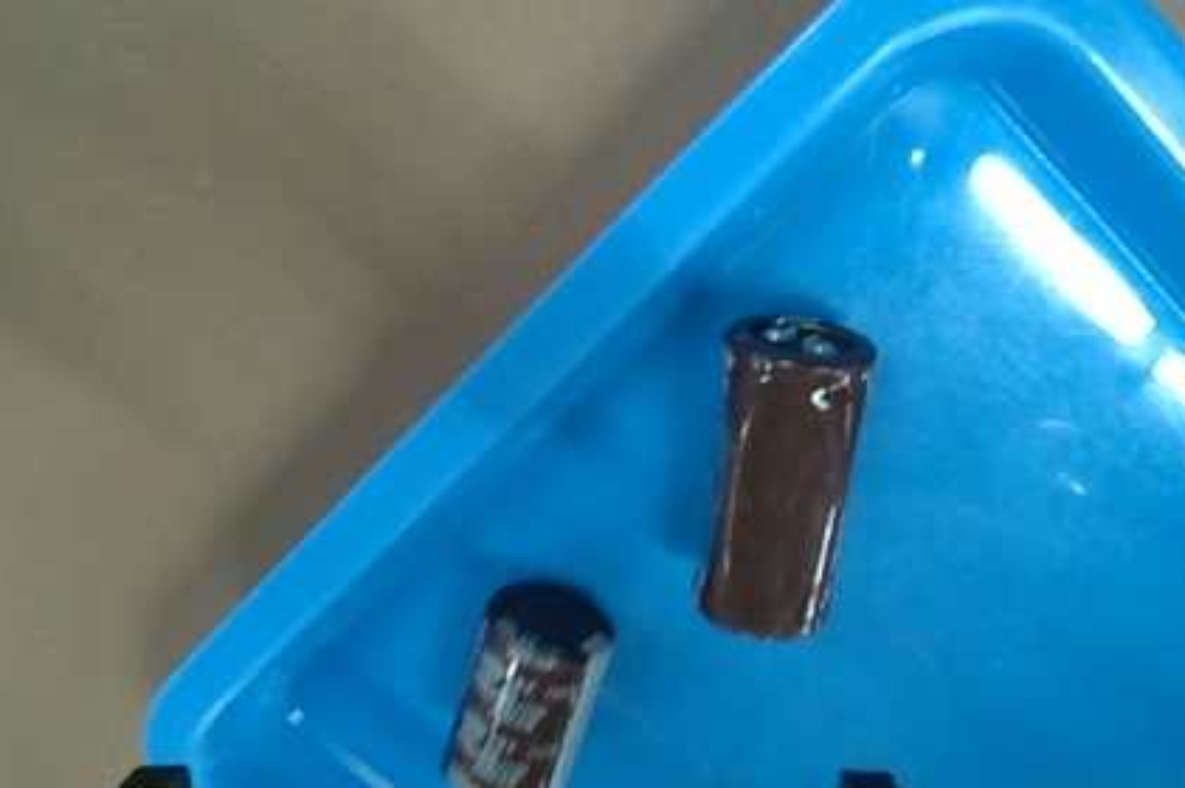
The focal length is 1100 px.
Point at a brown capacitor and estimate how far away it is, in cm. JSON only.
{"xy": [795, 370], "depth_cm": 20.0}
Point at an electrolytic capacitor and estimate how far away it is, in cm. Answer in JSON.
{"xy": [547, 637], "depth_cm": 23.3}
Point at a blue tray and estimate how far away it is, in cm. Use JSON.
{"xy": [1158, 533], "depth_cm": 23.8}
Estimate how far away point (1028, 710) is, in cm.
25.7
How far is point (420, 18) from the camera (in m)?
0.212
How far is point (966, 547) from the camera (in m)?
0.243
